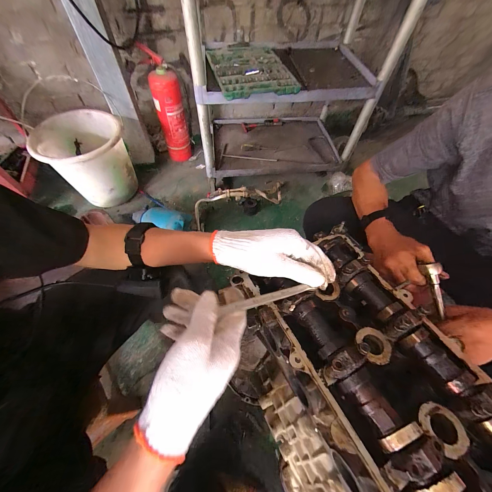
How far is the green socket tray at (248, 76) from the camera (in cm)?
80.3
